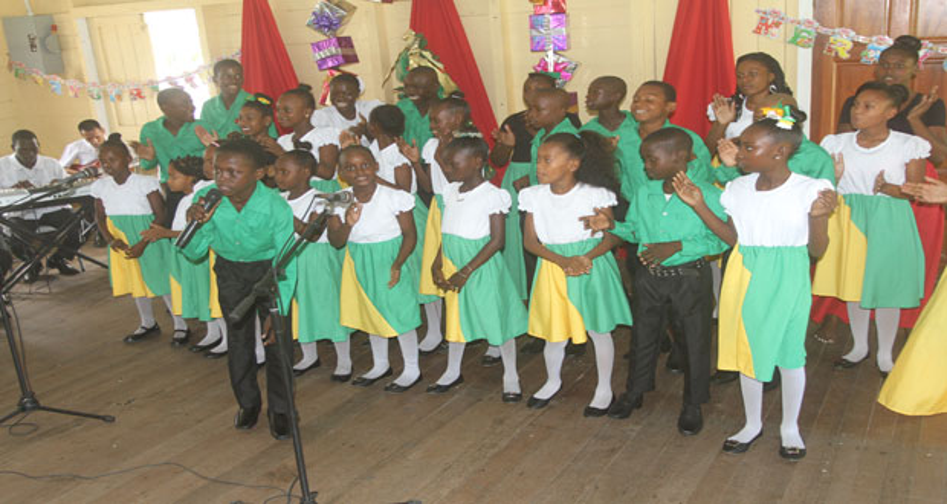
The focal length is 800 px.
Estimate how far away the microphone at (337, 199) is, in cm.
254.3
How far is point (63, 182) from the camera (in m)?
3.662
